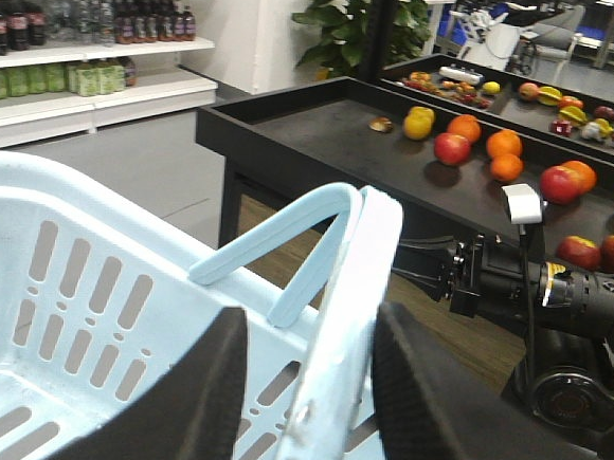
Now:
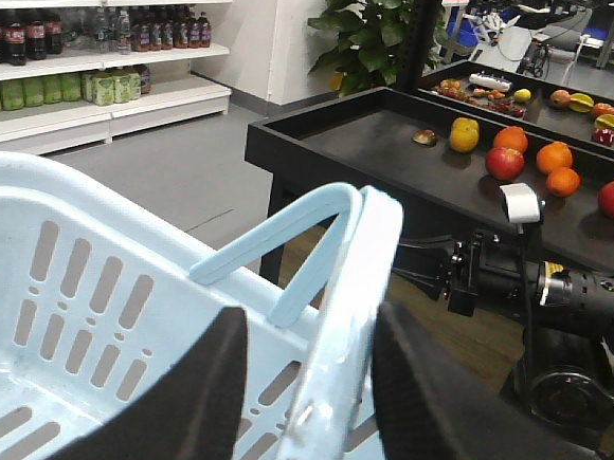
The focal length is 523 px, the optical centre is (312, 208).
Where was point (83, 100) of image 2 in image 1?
[66, 91]
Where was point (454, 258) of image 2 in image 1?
moved
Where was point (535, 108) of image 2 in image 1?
[501, 100]
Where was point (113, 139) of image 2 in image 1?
[97, 129]
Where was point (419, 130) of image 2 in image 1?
[376, 118]
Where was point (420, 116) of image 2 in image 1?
[380, 106]
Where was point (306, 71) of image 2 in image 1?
[292, 65]
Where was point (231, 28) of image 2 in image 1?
[217, 22]
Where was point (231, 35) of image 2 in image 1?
[217, 29]
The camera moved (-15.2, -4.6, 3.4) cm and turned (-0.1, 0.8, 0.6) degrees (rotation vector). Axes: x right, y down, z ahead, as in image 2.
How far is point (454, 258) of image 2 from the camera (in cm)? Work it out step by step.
Match in image 1: it moved, so can't triangulate
Estimated depth ≈ 47.4 cm
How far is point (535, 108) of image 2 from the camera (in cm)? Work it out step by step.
Match in image 1: (501, 100)
Lens distortion: small
Without the rotation = (501, 100) rotated by (0.1, -0.8, -0.6) degrees = (492, 98)
Parallax in x = 492 - 535 = -43 px
Pixels from centre = 492 - 312 = 180 px
Depth = (focal length * move right - pixels from centre * move ahead) / parallax = (523 * (-15.2) - 180 * 3.4) / (-43) = (-7949.6 - 612) / (-43) = -8561.6 / (-43) = 199.1 cm
